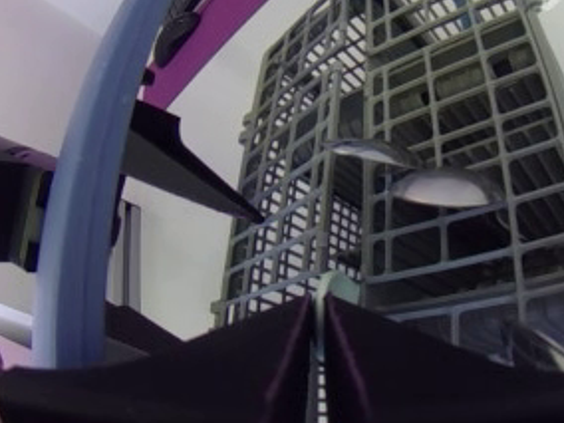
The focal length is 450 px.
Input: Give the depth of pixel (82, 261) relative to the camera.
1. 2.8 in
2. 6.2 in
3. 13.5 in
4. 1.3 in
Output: 1
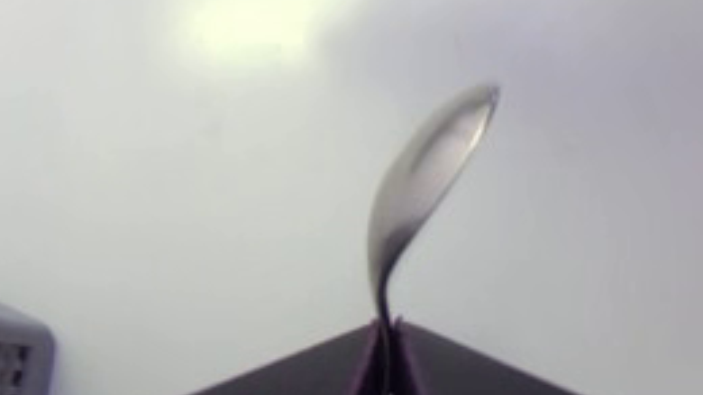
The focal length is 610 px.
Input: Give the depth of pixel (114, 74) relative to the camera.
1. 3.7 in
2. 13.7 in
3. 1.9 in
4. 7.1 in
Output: 4
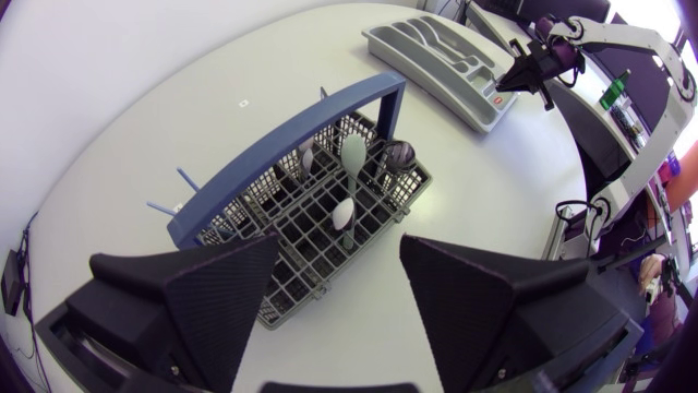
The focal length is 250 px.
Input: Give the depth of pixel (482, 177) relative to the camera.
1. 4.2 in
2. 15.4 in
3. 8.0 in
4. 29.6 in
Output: 2
